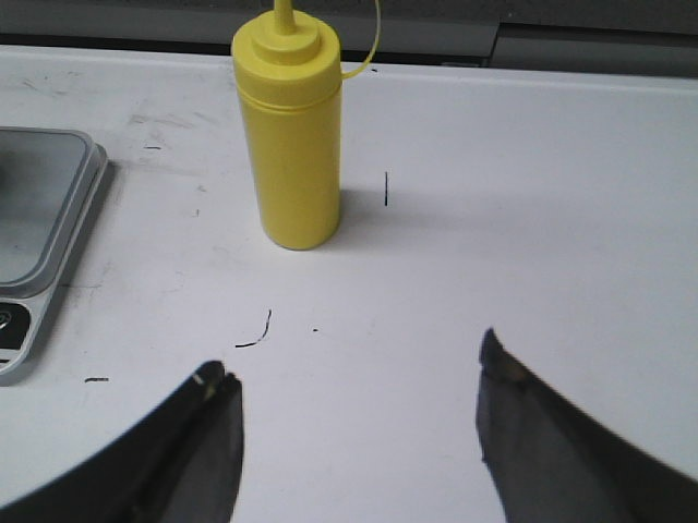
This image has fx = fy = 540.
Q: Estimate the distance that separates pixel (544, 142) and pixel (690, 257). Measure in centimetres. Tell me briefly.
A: Around 15.3 cm, point to point.
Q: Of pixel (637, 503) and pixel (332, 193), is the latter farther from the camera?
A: yes
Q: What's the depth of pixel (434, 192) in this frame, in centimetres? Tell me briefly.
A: Approximately 45.6 cm.
